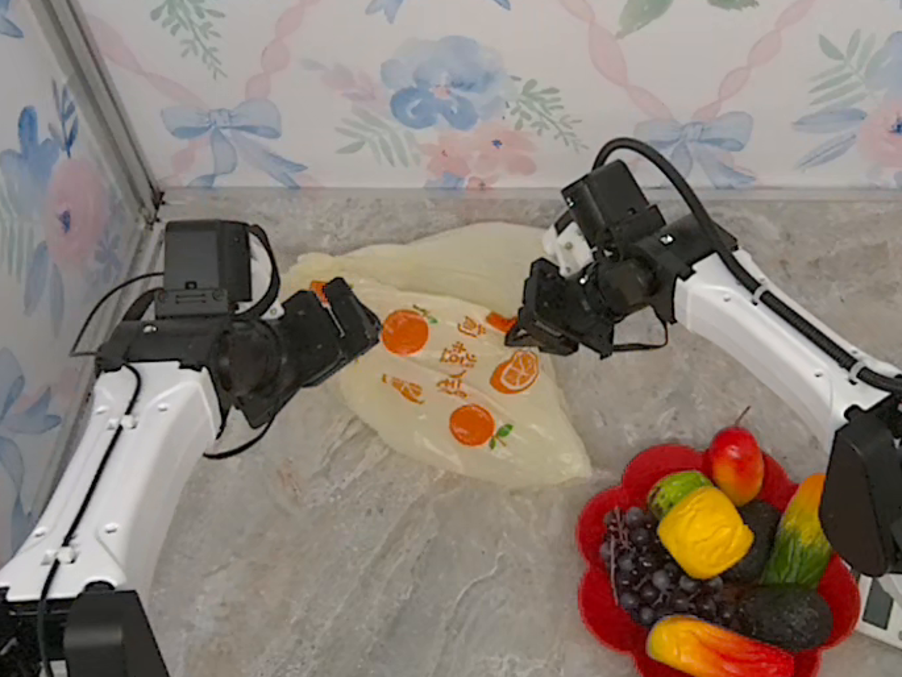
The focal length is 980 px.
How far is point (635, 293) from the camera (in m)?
0.793
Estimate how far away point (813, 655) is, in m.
0.824
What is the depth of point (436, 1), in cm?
108.0
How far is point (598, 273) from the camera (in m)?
0.877
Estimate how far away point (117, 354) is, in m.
0.601
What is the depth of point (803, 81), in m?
1.164
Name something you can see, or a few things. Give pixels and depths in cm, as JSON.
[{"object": "purple grape bunch", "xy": [644, 574], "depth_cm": 88.3}, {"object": "dark avocado", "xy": [792, 614], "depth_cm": 82.9}, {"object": "yellow lemon", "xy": [706, 535], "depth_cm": 83.3}, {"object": "red yellow mango", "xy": [705, 649], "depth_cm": 81.0}]
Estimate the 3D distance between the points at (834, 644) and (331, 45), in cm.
81.4
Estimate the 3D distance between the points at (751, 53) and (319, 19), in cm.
49.2
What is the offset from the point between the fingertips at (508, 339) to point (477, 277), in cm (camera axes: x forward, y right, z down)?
6.2, -3.7, -6.4
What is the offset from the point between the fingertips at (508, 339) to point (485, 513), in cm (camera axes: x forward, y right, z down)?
-3.2, -2.2, 16.9
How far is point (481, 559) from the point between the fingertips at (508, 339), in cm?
21.7
